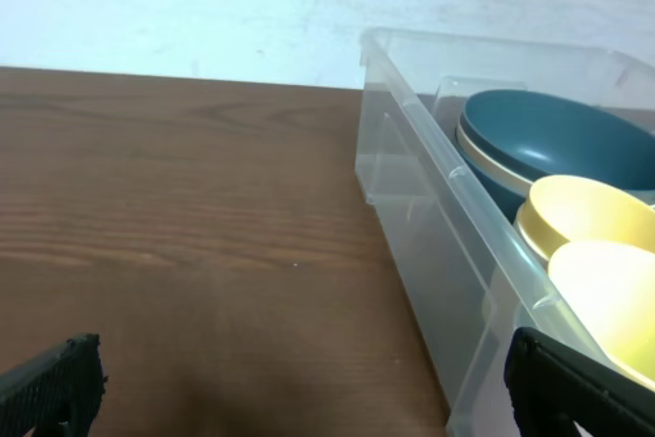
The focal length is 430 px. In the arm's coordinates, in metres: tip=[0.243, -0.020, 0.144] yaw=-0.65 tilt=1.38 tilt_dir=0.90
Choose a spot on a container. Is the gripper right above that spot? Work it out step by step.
Container: pixel (477, 284)
Going straight down, the gripper lands: below the image
Error right in the image: about 0.099 m
Error up in the image: about 0.086 m
Image right, in the arm's axes = (cos(yaw), sin(yaw)) = (cos(-0.65), sin(-0.65)) = (0.796, -0.605)
Image up, in the arm's axes = (-sin(yaw), cos(yaw)) = (0.605, 0.796)
Move = error right * image right + error up * image up = 0.099 * (0.796, -0.605) + 0.086 * (0.605, 0.796) = (0.131, 0.009) m
New position = tip + move = (0.243, -0.020) + (0.131, 0.009) = (0.374, -0.011) m
Distance to move = sqrt(0.131^2 + 0.009^2) = 0.131 m
Lined up (within 0.02 m)? 0.131 >= 0.02, so no
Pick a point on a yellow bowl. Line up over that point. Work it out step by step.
Yellow bowl: pixel (575, 208)
Going straight down, the gripper lands: below the image
Error right in the image: about 0.169 m
Error up in the image: about 0.137 m
Image right, in the arm's axes = (cos(yaw), sin(yaw)) = (cos(-0.65), sin(-0.65)) = (0.796, -0.605)
Image up, in the arm's axes = (-sin(yaw), cos(yaw)) = (0.605, 0.796)
Move = error right * image right + error up * image up = 0.169 * (0.796, -0.605) + 0.137 * (0.605, 0.796) = (0.217, 0.007) m
New position = tip + move = (0.243, -0.020) + (0.217, 0.007) = (0.460, -0.013) m
Distance to move = sqrt(0.217^2 + 0.007^2) = 0.217 m
Lined up to begin with (within 0.02 m)? 0.217 >= 0.02, so no
